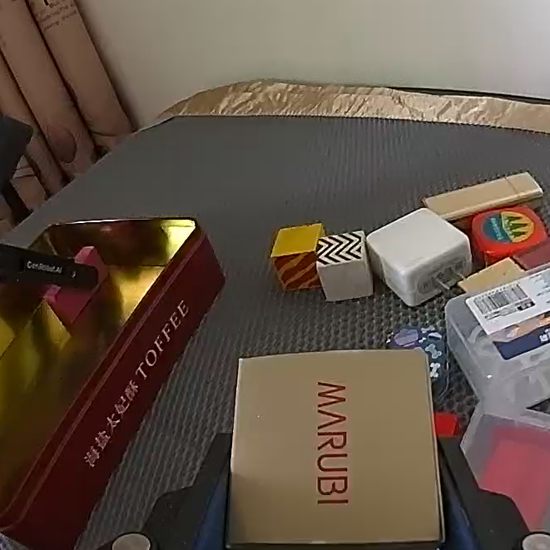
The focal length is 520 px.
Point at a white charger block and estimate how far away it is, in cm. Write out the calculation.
Location: (419, 254)
Edge pixels: (380, 276), (462, 232)
Size in pixels = sqrt((462 - 380)**2 + (276 - 232)**2) = 93 px
Physical size ~ 5.5 cm
Distance = focal length * physical size / size in pixels = 520 * 5.5 / 93 = 30.8 cm
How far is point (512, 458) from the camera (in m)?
0.204
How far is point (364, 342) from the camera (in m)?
0.294
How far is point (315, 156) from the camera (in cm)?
46.8
